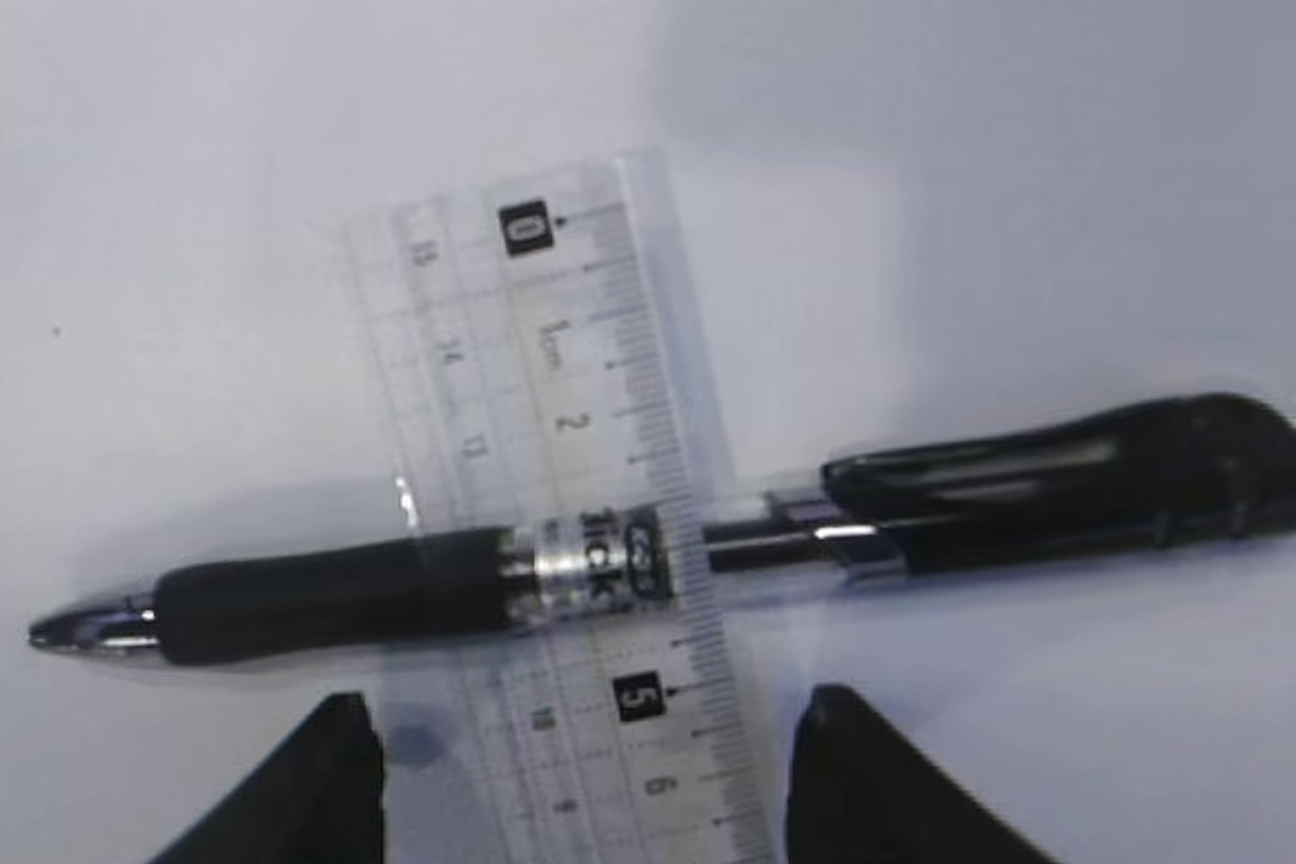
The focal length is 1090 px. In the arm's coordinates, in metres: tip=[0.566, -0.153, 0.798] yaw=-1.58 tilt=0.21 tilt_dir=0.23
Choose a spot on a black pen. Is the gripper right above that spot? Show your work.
Black pen: at (606, 560)
Where the gripper would land: (576, 720)
Gap right in the image ≈ 0.004 m
Gap up in the image ≈ 0.019 m
Image right, in the arm's axes = (cos(yaw), sin(yaw)) = (cos(-1.58), sin(-1.58)) = (-0.009, -1.000)
Image up, in the arm's axes = (-sin(yaw), cos(yaw)) = (1.000, -0.009)
Move = gap right · image right + gap up · image up = 0.004 · (-0.009, -1.000) + 0.019 · (1.000, -0.009) = (0.019, -0.004) m
Goal = tip + move = (0.566, -0.153) + (0.019, -0.004) = (0.585, -0.157) m
Distance to move = √(0.019² + (-0.004)²) = 0.019 m
Lined up (within 0.02 m)? 0.019 < 0.02, so yes
